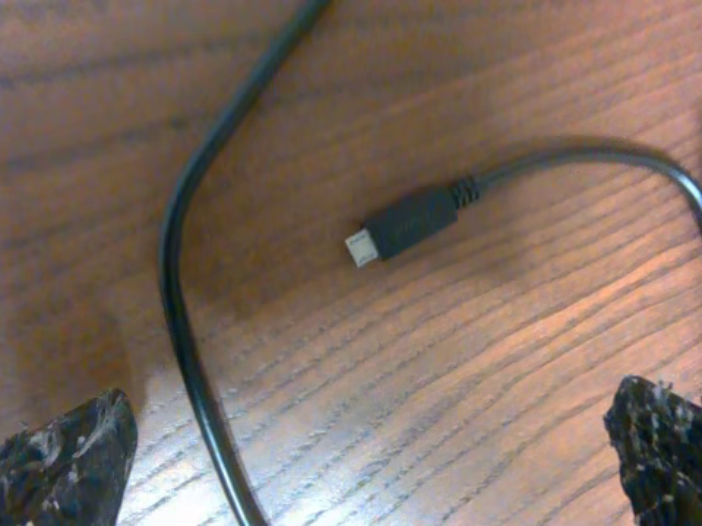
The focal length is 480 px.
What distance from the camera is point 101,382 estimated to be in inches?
4.09

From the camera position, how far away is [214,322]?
0.108m

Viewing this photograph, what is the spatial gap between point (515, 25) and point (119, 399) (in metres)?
0.125

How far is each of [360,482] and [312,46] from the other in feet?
0.350

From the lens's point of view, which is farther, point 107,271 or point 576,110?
point 576,110

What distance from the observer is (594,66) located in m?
0.125

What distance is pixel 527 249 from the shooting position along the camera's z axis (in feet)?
0.411

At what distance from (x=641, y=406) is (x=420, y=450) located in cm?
5.7

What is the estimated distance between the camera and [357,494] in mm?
121

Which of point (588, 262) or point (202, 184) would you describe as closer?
point (202, 184)

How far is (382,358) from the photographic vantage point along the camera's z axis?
11.9cm

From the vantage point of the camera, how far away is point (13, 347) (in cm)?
9.9

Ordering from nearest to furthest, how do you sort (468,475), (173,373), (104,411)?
(104,411) < (173,373) < (468,475)

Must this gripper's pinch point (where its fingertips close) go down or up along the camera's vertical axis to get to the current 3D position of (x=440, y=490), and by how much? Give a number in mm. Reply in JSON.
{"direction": "down", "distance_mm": 27}

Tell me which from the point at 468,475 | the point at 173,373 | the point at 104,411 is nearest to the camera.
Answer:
the point at 104,411

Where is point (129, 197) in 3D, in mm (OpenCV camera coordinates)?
(-47, -14, 101)

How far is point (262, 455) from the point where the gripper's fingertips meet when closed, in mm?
32

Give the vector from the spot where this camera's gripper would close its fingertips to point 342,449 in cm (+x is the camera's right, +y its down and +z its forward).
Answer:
(-0.4, 1.2, 2.4)

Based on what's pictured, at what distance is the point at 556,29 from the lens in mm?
121

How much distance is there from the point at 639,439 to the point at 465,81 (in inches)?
3.42

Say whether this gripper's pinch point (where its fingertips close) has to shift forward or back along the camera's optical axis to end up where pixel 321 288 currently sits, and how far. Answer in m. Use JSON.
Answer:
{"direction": "forward", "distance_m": 0.018}

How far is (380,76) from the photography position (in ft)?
0.365

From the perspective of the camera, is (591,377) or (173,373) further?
(591,377)

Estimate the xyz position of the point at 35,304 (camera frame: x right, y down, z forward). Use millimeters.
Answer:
(-66, 9, 99)

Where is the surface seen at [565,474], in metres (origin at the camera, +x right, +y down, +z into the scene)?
(0.062, 0.061, 0.136)
